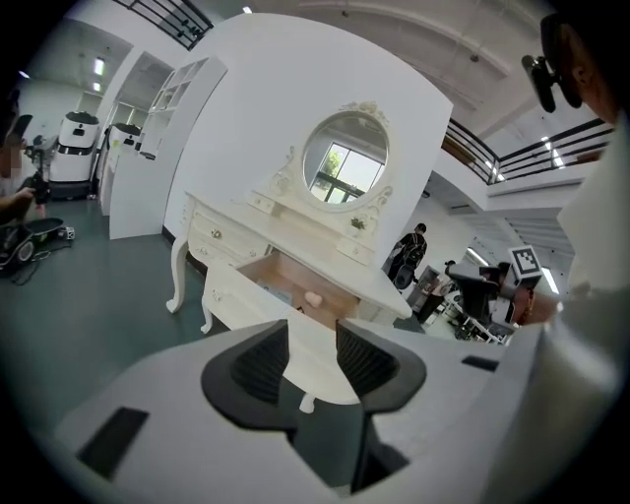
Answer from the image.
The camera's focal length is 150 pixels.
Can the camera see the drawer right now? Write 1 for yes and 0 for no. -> 1
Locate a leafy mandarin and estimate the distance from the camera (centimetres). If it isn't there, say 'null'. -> null
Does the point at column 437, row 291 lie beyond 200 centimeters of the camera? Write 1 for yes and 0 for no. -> 1
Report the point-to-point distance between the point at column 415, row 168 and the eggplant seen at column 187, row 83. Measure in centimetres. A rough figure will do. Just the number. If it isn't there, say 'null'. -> null
